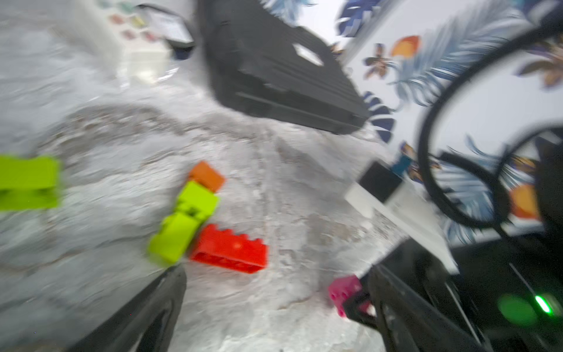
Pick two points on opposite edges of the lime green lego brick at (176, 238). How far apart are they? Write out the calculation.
Real size ~ 2.4 cm
Opposite edges: (161, 228), (187, 246)
Size in pixels = sqrt((187 - 161)**2 + (246 - 228)**2) = 32 px
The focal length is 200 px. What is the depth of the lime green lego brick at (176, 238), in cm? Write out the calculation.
Distance from the camera = focal length * real size / size in pixels = 200 * 2.4 / 32 = 15.0 cm
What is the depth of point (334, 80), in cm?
42.1
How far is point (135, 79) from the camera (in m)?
0.23
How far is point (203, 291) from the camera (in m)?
0.17
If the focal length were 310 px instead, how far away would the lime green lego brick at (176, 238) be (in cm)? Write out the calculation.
Distance from the camera = focal length * real size / size in pixels = 310 * 2.4 / 32 = 23.2 cm
